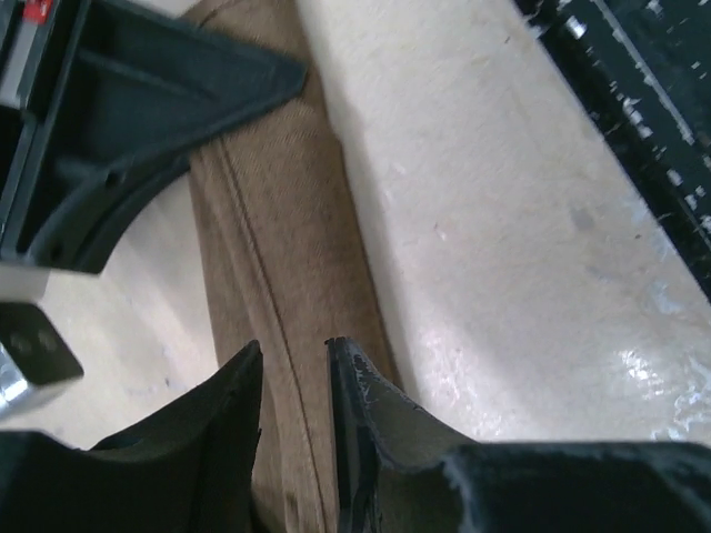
[INFO] the spot at (360, 289) depth estimate (mm): 197
[INFO] depth to the spot at (264, 157) (mm): 187
[INFO] the spot at (422, 234) z distance from camera (mm): 191
[INFO] depth reading for the spot at (650, 43) (mm): 149
